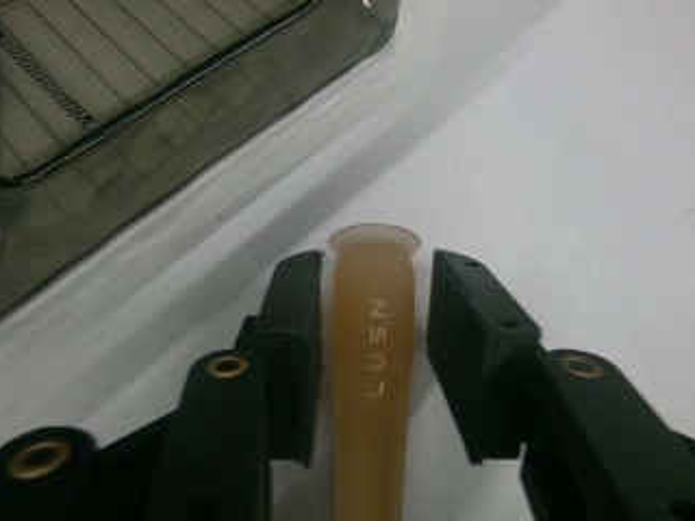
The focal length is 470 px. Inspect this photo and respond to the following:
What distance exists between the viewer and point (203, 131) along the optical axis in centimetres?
11.1

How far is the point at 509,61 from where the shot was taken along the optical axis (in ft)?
0.48

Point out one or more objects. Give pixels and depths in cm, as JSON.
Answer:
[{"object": "tan handle", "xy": [372, 359], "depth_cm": 8.4}]

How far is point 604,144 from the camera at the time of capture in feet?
0.45

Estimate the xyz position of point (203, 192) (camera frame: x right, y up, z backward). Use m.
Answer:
(-0.038, 0.018, -0.123)

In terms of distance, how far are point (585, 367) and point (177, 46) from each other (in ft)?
0.45

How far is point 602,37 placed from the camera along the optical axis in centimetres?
15.3

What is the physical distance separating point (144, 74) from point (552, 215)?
122 millimetres

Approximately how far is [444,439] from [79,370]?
83 millimetres

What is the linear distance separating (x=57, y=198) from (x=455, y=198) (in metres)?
0.09

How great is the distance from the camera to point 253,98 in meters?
0.12

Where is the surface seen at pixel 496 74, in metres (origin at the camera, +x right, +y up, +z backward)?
(0.045, 0.057, -0.144)

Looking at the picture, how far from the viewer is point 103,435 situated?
99 millimetres

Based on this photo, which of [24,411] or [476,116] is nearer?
[24,411]

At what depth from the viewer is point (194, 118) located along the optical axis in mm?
106

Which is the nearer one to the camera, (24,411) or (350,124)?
(24,411)

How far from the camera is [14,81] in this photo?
0.429 feet
